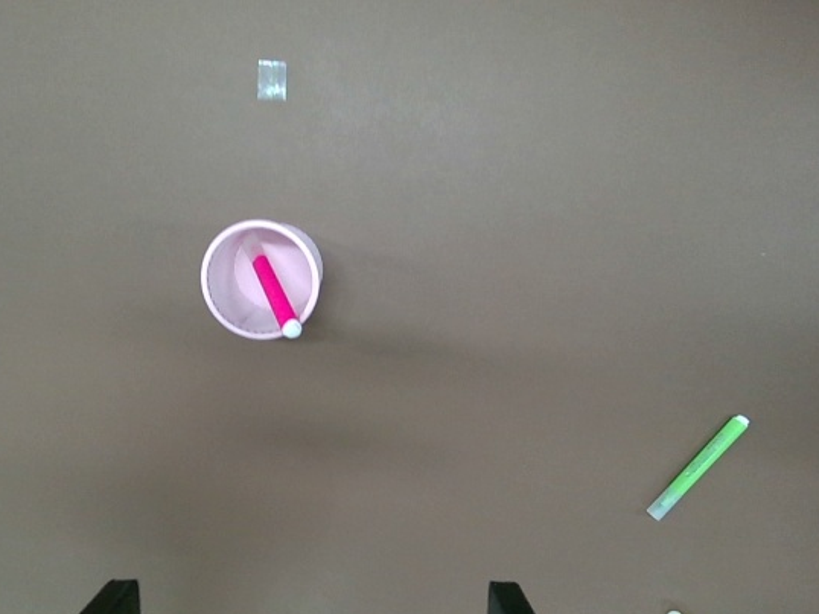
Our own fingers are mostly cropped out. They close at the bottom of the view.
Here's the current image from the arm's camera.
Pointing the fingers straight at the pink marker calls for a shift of 4.2 centimetres left and 7.9 centimetres up.
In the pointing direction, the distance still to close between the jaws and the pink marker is 29.5 centimetres.
